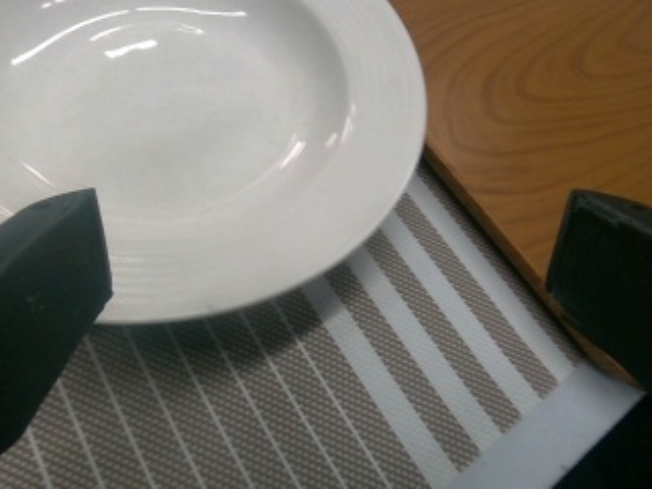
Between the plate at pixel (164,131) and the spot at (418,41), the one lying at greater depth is the spot at (418,41).
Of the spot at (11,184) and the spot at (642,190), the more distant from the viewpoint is the spot at (642,190).
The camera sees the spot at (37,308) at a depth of 6.4 cm.
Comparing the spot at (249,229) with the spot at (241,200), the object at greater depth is the spot at (241,200).
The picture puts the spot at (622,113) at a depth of 24.9 cm.
